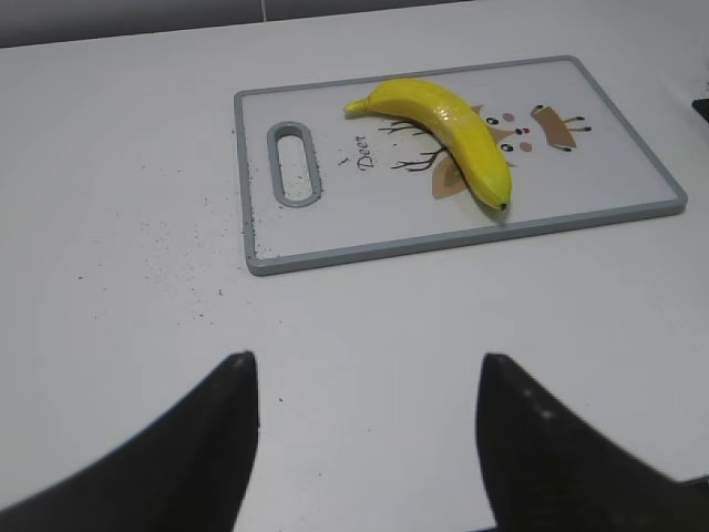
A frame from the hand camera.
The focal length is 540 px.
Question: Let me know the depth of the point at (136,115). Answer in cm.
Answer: That's 53.6 cm.

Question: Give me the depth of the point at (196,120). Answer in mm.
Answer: It's about 529 mm away.

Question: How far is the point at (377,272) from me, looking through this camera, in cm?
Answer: Depth: 41.0 cm.

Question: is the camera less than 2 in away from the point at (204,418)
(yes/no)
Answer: no

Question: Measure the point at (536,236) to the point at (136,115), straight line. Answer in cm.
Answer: About 39.2 cm, straight-line.

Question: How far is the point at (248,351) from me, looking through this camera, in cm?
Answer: 36.9 cm from the camera.

